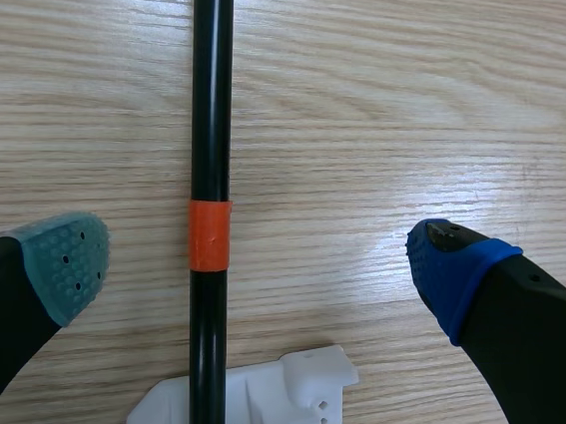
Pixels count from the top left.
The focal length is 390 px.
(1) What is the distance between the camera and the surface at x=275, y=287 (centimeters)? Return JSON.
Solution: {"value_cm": 16.1}
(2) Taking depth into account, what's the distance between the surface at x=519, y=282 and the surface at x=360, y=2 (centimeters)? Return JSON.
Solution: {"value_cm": 12.5}
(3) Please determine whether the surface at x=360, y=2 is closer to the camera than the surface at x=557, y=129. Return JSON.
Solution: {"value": true}
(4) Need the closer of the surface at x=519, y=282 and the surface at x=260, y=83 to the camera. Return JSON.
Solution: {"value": "surface at x=519, y=282"}
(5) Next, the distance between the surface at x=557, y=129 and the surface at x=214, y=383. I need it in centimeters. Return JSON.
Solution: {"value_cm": 19.7}
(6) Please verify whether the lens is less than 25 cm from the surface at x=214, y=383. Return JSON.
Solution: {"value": true}
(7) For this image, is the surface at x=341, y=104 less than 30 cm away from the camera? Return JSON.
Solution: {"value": true}
